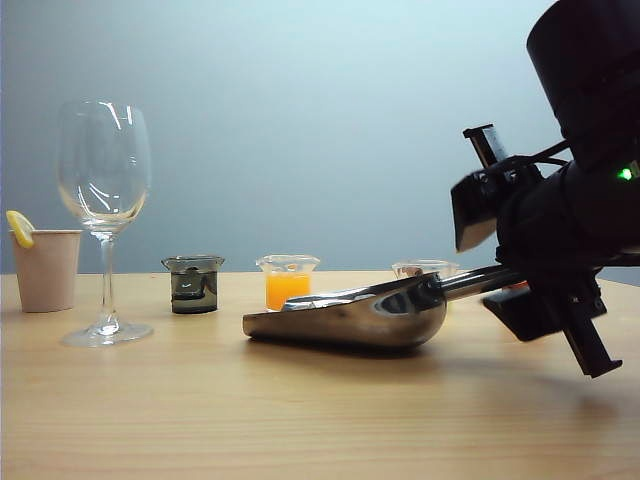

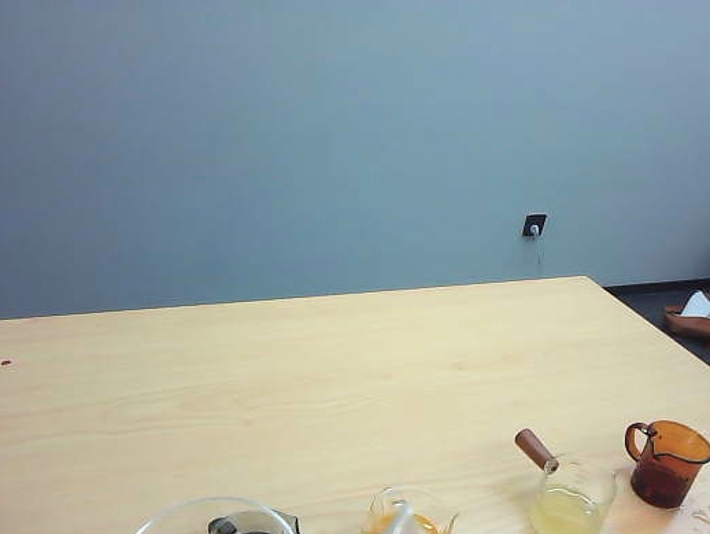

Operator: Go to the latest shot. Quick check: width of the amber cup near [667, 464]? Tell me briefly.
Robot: Maybe 7.3 cm.
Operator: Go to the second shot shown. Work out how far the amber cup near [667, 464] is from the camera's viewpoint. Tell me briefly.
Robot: It's 56.0 cm away.
